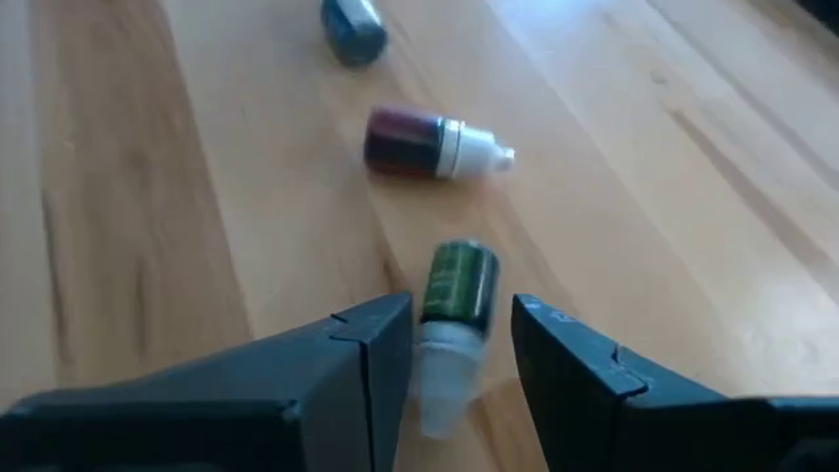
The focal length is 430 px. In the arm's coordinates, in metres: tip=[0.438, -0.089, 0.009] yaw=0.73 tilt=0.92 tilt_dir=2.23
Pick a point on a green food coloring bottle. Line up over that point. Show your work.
Green food coloring bottle: pixel (460, 291)
Going straight down, the gripper lands at: (469, 309)
Error right in the image ≈ -0.002 m
Error up in the image ≈ 0.003 m
Image right, in the arm's axes = (cos(yaw), sin(yaw)) = (cos(0.73), sin(0.73)) = (0.745, 0.667)
Image up, in the arm's axes = (-sin(yaw), cos(yaw)) = (-0.667, 0.745)
Move = error right × image right + error up × image up = -0.002 × (0.745, 0.667) + 0.003 × (-0.667, 0.745) = (-0.003, 0.001) m
New position = tip + move = (0.438, -0.089) + (-0.003, 0.001) = (0.435, -0.088) m
Distance to move = √((-0.003)² + 0.001²) = 0.003 m
Lined up before moving (within 0.02 m)? 0.003 < 0.02, so yes
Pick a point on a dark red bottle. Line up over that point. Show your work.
Dark red bottle: pixel (417, 142)
Going straight down, the gripper lands at: (469, 309)
Error right in the image ≈ -0.014 m
Error up in the image ≈ 0.053 m
Image right, in the arm's axes = (cos(yaw), sin(yaw)) = (cos(0.73), sin(0.73)) = (0.745, 0.667)
Image up, in the arm's axes = (-sin(yaw), cos(yaw)) = (-0.667, 0.745)
Move = error right × image right + error up × image up = -0.014 × (0.745, 0.667) + 0.053 × (-0.667, 0.745) = (-0.046, 0.030) m
New position = tip + move = (0.438, -0.089) + (-0.046, 0.030) = (0.392, -0.059) m
Distance to move = √((-0.046)² + 0.030²) = 0.055 m
Lined up before moving (within 0.02 m)? 0.055 ≥ 0.02, so no
